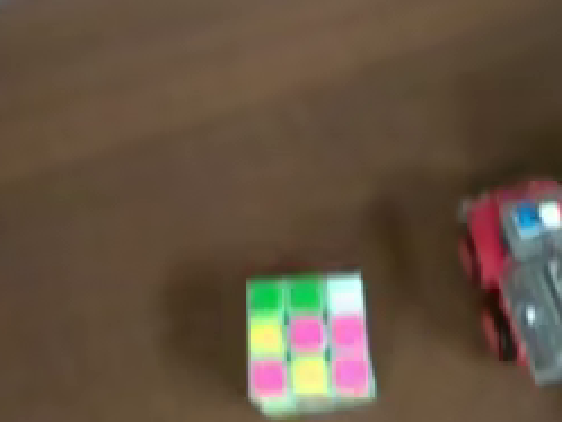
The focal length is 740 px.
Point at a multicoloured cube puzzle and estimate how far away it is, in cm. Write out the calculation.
Location: (310, 362)
Edge pixels: (249, 348), (366, 341)
Span in the image = √((366 - 249)² + (348 - 341)²) = 117 px
Physical span ≈ 5.5 cm
Distance from the camera = focal length · physical span / span in the image = 740 · 5.5 / 117 = 34.8 cm
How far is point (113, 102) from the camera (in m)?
0.473
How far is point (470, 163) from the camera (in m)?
0.431
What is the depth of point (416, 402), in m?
0.383
